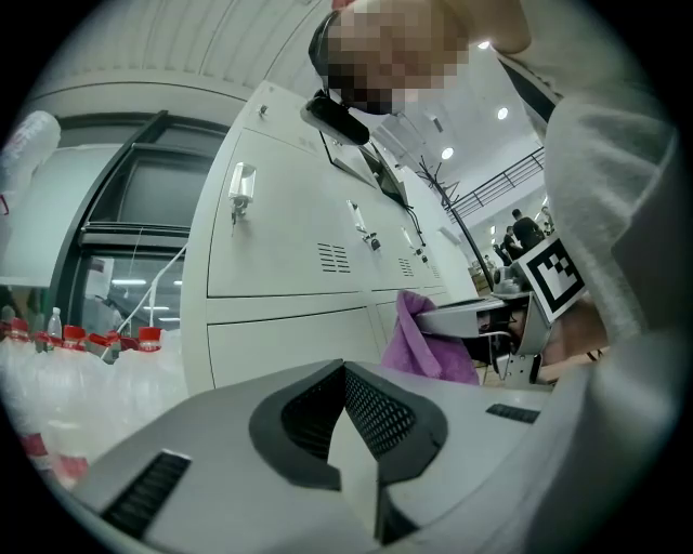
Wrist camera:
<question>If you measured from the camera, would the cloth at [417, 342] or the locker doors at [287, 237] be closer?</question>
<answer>The cloth</answer>
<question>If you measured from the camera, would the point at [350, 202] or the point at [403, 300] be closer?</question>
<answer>The point at [403, 300]</answer>
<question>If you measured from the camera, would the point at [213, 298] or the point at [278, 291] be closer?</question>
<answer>The point at [213, 298]</answer>
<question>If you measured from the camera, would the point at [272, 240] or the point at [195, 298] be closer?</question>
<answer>The point at [195, 298]</answer>
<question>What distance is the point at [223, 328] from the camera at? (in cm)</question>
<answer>15.7 cm</answer>
